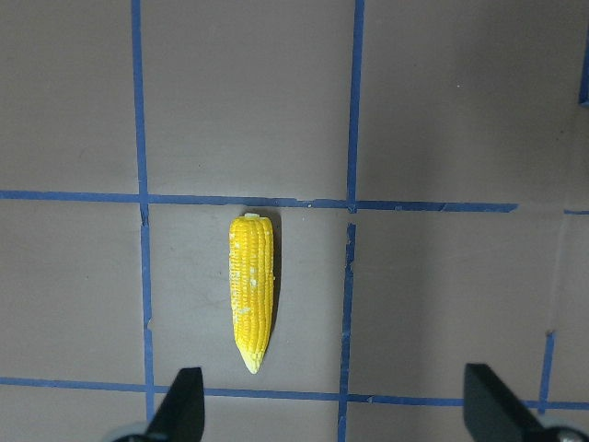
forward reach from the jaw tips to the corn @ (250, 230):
28.5 centimetres
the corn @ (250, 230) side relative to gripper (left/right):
left
